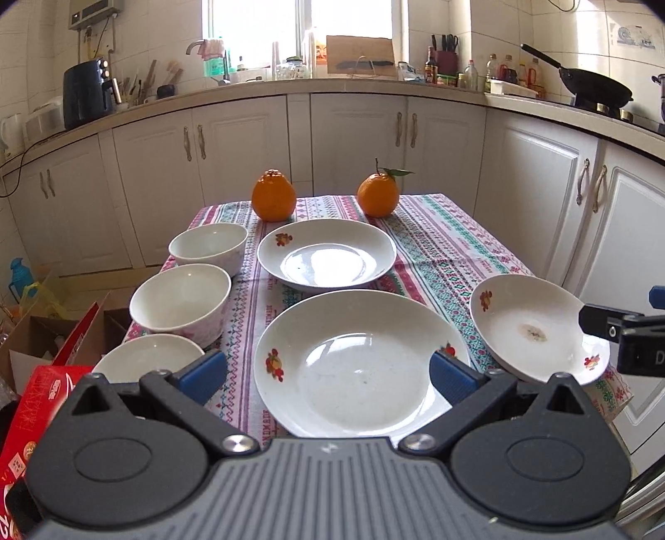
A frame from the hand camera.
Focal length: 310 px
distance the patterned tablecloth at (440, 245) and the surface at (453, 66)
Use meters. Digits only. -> 1.413
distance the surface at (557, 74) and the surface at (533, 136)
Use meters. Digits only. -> 0.701
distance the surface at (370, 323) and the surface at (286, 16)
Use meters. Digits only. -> 1.782
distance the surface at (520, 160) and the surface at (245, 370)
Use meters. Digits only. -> 1.171
